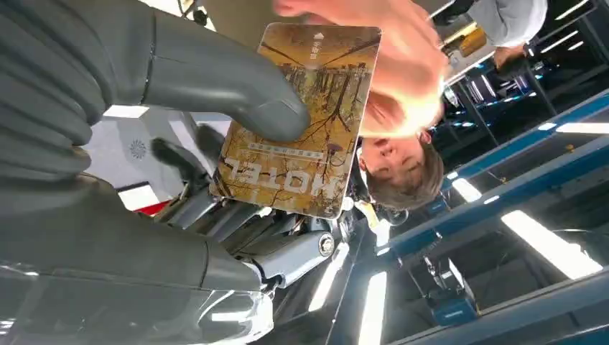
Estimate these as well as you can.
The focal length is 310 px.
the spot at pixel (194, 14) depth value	49.1 centimeters
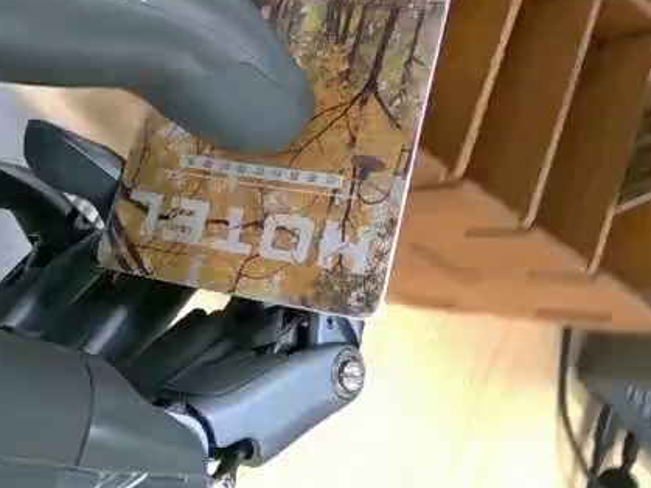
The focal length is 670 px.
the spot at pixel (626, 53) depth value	24.8 centimeters
